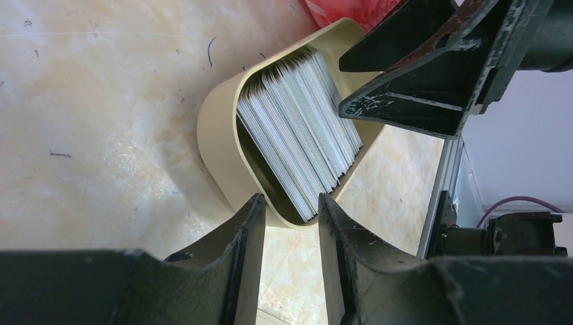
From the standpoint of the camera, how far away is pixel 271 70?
172 mm

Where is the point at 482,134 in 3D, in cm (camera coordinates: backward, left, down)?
(-64.9, -42.9, -6.3)

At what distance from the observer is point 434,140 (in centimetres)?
52.5

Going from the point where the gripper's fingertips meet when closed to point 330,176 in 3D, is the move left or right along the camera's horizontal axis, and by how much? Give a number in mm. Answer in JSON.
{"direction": "right", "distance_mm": 26}

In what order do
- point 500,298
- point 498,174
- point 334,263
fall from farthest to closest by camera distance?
1. point 498,174
2. point 334,263
3. point 500,298

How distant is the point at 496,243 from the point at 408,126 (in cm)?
30.4

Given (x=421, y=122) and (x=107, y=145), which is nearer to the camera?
(x=107, y=145)

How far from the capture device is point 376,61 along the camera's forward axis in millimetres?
240

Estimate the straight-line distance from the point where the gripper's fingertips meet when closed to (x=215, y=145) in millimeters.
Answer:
48

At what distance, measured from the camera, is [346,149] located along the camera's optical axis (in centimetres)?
21.3

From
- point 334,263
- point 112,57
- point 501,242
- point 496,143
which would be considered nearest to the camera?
point 334,263

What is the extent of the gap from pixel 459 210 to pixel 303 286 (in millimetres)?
473

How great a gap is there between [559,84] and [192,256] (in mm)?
700

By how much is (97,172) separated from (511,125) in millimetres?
731

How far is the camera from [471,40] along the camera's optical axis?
15.0cm

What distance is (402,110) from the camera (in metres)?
0.20

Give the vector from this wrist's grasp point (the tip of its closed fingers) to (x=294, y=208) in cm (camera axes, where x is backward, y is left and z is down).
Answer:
(-2.7, -0.2, 0.8)

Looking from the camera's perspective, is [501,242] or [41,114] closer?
[41,114]

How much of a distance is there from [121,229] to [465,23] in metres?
0.20

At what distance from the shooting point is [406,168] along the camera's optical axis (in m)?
0.41

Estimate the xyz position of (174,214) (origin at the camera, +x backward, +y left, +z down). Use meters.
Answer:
(-0.159, 0.064, 0.029)

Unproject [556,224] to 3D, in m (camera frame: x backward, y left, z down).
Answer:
(-0.380, -0.349, 0.081)

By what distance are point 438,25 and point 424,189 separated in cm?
30.2

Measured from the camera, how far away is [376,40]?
0.747 ft

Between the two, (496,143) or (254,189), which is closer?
(254,189)

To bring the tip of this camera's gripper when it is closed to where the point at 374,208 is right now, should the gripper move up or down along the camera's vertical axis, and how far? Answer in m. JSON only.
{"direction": "down", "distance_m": 0.033}

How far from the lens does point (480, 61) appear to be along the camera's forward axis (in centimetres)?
15.5
